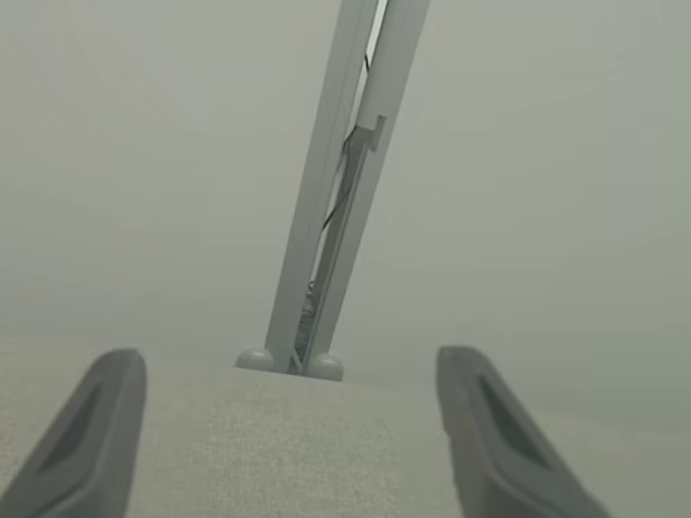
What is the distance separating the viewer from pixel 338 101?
67.4 cm

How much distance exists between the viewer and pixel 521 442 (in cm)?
8.7

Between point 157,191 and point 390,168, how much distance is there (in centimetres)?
22.2

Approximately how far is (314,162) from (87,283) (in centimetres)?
25.1

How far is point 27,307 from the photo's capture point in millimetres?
709

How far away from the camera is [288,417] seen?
425 mm

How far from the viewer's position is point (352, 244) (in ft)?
2.416

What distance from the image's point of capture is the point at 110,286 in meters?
0.713

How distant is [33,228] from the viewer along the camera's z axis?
678 mm

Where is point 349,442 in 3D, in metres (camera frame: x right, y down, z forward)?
(0.002, 0.102, 0.413)

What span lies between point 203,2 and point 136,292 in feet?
0.926

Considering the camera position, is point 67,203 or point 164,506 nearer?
point 164,506

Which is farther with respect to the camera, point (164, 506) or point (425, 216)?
point (425, 216)

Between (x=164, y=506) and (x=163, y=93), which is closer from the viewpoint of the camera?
(x=164, y=506)

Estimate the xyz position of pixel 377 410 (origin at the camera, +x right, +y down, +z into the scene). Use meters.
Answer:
(0.020, 0.093, 0.460)

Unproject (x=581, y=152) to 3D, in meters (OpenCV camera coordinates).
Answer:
(0.227, -0.103, 0.728)

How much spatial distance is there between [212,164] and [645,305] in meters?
0.479

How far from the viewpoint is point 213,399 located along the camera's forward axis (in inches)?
16.64

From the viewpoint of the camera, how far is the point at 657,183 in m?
0.750

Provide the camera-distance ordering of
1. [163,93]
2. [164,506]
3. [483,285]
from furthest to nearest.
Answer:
[483,285] > [163,93] > [164,506]

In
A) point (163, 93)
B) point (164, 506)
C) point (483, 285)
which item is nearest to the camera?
point (164, 506)

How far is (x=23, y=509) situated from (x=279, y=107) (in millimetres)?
615

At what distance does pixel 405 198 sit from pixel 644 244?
254 millimetres
